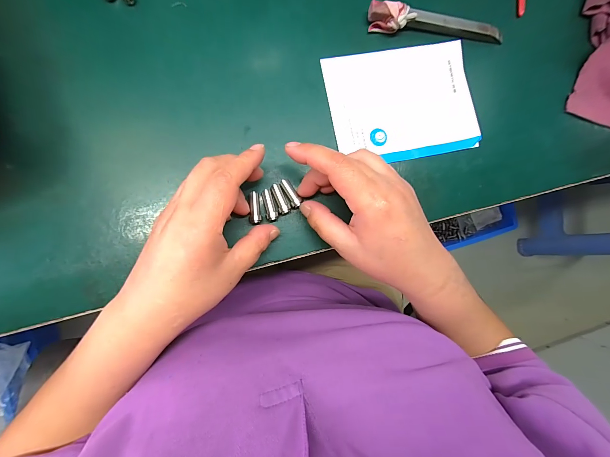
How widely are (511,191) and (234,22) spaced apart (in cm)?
30.8

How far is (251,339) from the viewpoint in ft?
0.70

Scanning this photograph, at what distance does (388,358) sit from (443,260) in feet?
0.28

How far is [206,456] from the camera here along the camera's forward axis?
15.5 cm

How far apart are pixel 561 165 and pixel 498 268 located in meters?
1.15

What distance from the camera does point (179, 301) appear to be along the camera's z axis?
0.592ft

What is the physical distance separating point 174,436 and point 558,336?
1616 mm

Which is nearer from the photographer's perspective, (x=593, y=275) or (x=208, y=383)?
(x=208, y=383)

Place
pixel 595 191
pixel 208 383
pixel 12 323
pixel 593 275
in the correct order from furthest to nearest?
pixel 595 191 → pixel 593 275 → pixel 12 323 → pixel 208 383

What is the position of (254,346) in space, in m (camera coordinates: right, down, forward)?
(-0.037, 0.088, 0.208)

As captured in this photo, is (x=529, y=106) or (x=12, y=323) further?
(x=529, y=106)

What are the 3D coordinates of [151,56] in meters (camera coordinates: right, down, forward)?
(-0.131, -0.148, 0.241)

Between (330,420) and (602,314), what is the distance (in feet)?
4.96

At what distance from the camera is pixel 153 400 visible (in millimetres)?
183

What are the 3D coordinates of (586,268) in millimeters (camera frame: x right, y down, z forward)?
(1059, 151, 1057)

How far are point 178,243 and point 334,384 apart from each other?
5.47 inches

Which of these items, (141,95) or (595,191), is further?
(595,191)

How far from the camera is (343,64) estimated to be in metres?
0.26

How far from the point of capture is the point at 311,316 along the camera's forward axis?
238 millimetres

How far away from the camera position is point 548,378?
23.5cm

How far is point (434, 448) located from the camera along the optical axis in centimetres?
16.5

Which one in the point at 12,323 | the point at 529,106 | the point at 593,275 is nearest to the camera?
the point at 12,323

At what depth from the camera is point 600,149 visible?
29.9cm
